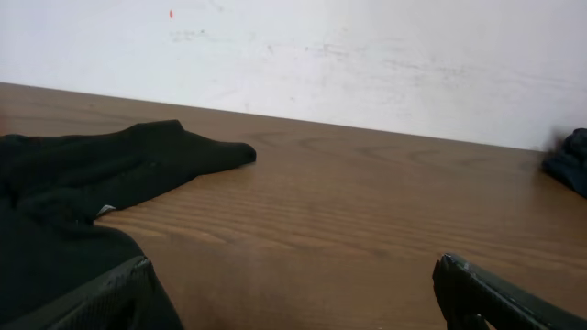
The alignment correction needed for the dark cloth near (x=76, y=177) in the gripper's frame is 24.7 centimeters left and 8.7 centimeters down.
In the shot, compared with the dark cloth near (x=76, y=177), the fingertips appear lower.
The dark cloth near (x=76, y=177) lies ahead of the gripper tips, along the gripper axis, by 22.2 centimeters.
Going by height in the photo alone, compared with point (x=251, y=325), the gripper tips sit higher.
